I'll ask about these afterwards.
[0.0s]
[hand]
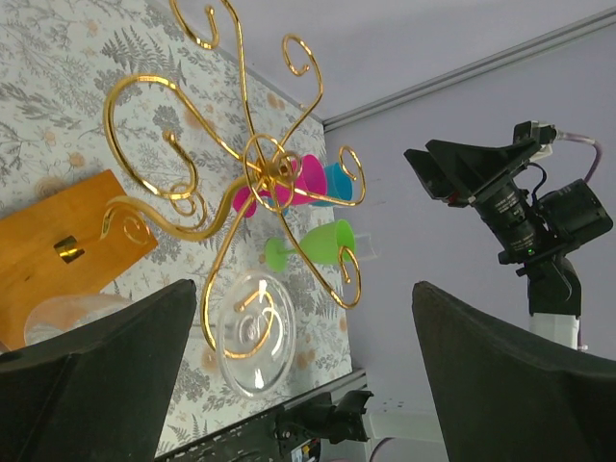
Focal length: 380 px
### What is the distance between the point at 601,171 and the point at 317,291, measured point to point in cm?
68.4 centimeters

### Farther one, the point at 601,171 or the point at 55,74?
the point at 601,171

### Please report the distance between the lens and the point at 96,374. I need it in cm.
8.0 centimeters

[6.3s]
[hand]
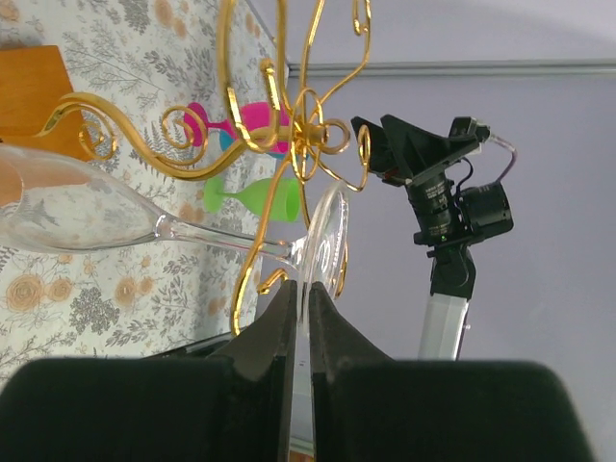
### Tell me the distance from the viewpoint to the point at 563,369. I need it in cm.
85.8 centimeters

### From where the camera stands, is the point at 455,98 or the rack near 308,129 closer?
the rack near 308,129

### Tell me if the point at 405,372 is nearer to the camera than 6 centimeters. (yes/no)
yes

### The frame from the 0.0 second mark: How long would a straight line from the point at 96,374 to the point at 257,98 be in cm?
85.5 centimeters

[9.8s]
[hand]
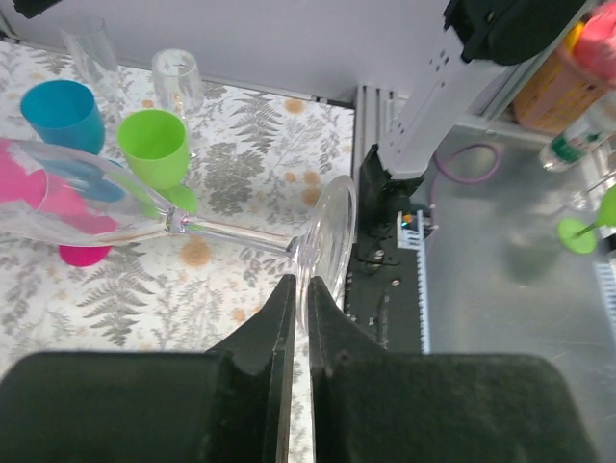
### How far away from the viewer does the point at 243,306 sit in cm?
55.4 centimeters

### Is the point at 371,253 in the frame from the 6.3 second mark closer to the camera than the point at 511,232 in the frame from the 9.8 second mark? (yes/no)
no

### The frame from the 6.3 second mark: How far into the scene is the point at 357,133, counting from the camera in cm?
53.1 centimeters

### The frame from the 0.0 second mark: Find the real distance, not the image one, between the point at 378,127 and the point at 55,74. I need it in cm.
82.6 centimeters

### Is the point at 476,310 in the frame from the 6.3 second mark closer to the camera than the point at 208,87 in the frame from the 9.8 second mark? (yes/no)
no

